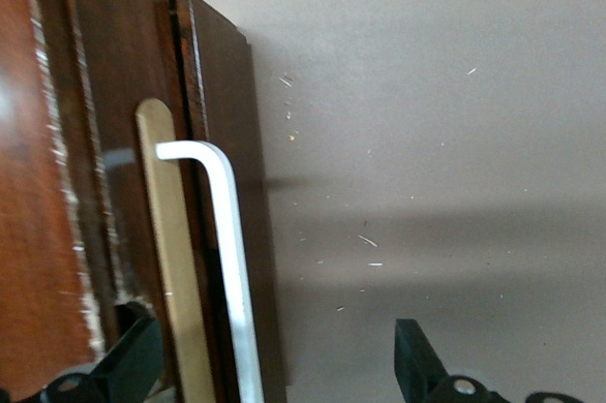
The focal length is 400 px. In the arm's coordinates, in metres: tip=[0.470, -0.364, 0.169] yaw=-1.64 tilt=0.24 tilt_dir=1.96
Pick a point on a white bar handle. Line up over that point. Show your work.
White bar handle: pixel (235, 275)
Spot straight below the gripper: (317, 231)
Error right in the image ≈ -0.018 m
Error up in the image ≈ 0.022 m, ignoring height (the point only appears below the landing spot because of the viewpoint)
Image right, in the arm's axes = (cos(yaw), sin(yaw)) = (cos(-1.64), sin(-1.64)) = (-0.069, -0.998)
Image up, in the arm's axes = (-sin(yaw), cos(yaw)) = (0.998, -0.069)
Move = error right * image right + error up * image up = -0.018 * (-0.069, -0.998) + 0.022 * (0.998, -0.069) = (0.023, 0.016) m
Goal = tip + move = (0.470, -0.364) + (0.023, 0.016) = (0.493, -0.348) m
Distance to move = sqrt(0.023^2 + 0.016^2) = 0.028 m
Lined up already (within 0.02 m)? 0.028 >= 0.02, so no
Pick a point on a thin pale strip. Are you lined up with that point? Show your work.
Thin pale strip: pixel (173, 286)
Spot straight below the gripper: (317, 231)
Error right in the image ≈ -0.041 m
Error up in the image ≈ 0.021 m, ignoring height (the point only appears below the landing spot because of the viewpoint)
Image right, in the arm's axes = (cos(yaw), sin(yaw)) = (cos(-1.64), sin(-1.64)) = (-0.069, -0.998)
Image up, in the arm's axes = (-sin(yaw), cos(yaw)) = (0.998, -0.069)
Move = error right * image right + error up * image up = -0.041 * (-0.069, -0.998) + 0.021 * (0.998, -0.069) = (0.024, 0.039) m
Goal = tip + move = (0.470, -0.364) + (0.024, 0.039) = (0.494, -0.325) m
Distance to move = sqrt(0.024^2 + 0.039^2) = 0.046 m
Lined up (within 0.02 m)? 0.046 >= 0.02, so no
